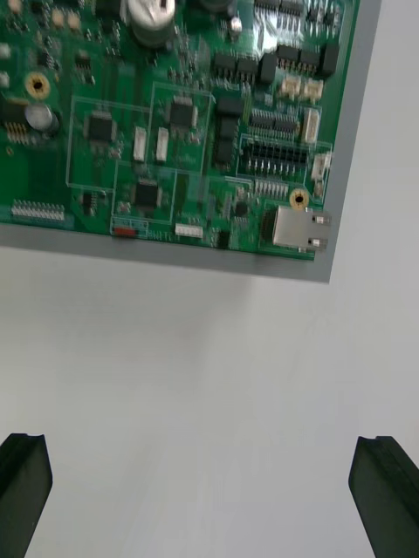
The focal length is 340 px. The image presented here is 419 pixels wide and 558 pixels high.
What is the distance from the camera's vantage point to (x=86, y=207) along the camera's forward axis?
152mm

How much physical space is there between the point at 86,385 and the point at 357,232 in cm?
27.8

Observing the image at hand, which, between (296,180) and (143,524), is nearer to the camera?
(296,180)

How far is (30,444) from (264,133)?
14.6 cm

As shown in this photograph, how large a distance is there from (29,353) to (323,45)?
30.0 centimetres

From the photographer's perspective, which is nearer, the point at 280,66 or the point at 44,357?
the point at 280,66

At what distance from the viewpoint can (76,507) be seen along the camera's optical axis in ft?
1.043

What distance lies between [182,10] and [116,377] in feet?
0.875

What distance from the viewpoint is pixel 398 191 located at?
306mm

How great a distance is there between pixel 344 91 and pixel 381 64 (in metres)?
0.190

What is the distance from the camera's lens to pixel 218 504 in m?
0.332

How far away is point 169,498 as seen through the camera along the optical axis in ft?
1.069

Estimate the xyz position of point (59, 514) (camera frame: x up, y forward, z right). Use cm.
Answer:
(-22.0, 31.7, -13.5)

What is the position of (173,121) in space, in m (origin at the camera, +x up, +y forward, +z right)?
(0.069, 0.149, -0.014)

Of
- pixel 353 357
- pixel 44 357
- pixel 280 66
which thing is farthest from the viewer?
pixel 353 357

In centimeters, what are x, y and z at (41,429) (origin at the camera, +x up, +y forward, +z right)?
(-13.4, 30.5, -14.6)

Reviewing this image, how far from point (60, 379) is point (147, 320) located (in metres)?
0.092

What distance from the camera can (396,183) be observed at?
30.5 centimetres

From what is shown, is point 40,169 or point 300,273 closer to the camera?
point 40,169

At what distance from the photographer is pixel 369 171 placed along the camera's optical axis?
0.988 ft

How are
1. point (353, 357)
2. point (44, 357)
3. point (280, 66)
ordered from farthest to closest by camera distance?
point (353, 357), point (44, 357), point (280, 66)

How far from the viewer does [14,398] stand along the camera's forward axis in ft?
0.975

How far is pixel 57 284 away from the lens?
28.8cm
